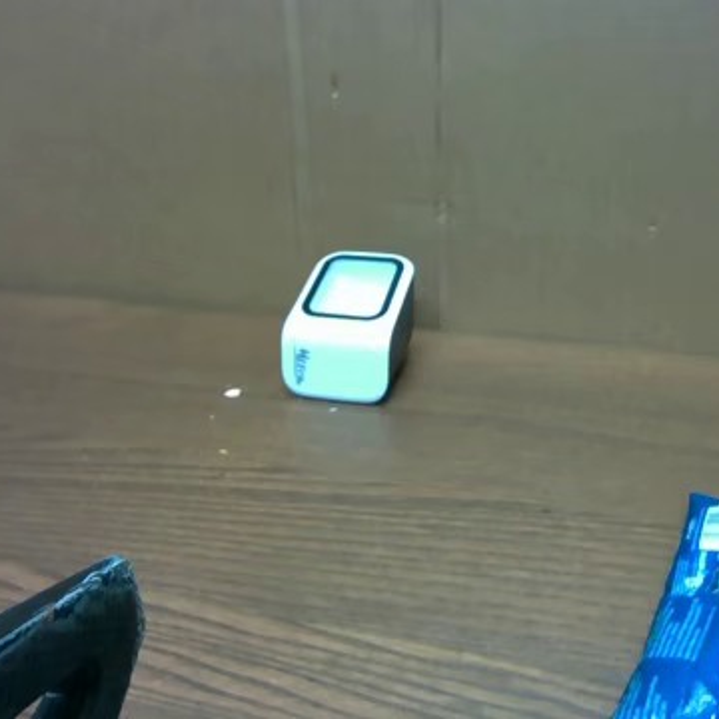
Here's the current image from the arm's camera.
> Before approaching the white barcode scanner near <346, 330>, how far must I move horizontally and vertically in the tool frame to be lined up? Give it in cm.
Left 8.2 centimeters / down 11.8 centimeters
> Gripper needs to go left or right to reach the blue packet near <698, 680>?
Right
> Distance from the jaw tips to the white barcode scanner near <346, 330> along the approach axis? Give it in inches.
Approximately 15.4 inches
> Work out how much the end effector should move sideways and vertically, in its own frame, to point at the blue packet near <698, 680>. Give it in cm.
Right 9.7 centimeters / down 14.9 centimeters
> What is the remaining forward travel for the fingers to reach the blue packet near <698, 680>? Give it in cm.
Approximately 10.6 centimeters
